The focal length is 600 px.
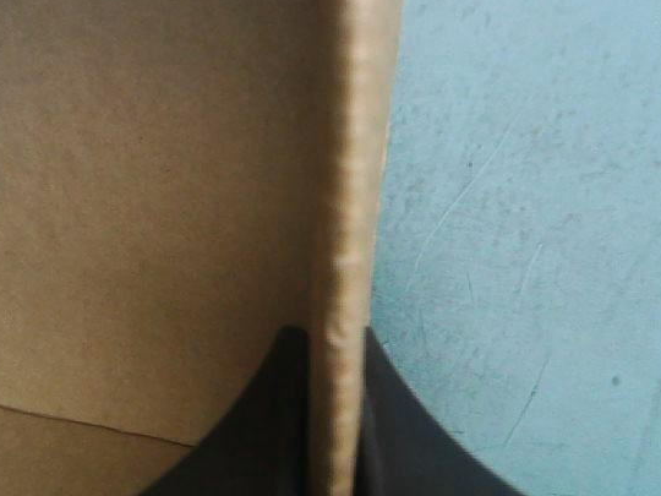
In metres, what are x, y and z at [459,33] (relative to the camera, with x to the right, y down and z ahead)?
(0.061, -0.102, 0.284)

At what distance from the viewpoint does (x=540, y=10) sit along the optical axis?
0.935 ft

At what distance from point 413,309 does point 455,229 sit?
1.64 inches

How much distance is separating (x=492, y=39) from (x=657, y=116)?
0.276ft

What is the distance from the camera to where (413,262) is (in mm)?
280

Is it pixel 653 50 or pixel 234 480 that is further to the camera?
pixel 653 50

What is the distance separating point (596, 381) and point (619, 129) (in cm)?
11.6

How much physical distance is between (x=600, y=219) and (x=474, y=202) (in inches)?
2.27

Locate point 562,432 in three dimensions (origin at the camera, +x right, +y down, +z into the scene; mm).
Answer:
(103, 82, 278)

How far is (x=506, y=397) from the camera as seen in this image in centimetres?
27.8

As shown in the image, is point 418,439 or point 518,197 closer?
point 418,439

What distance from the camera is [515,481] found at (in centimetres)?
27.7

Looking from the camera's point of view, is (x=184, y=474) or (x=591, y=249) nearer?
(x=184, y=474)

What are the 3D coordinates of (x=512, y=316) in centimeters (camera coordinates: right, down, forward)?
(8.2, 3.1, 28.0)

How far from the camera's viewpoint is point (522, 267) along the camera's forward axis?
281 millimetres

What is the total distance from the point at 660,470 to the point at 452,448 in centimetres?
24.7

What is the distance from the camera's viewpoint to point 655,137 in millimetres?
284

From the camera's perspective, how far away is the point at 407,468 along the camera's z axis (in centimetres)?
7.4

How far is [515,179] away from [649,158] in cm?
6.2

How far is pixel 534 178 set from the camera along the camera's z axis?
0.927ft

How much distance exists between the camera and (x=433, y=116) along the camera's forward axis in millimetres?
283
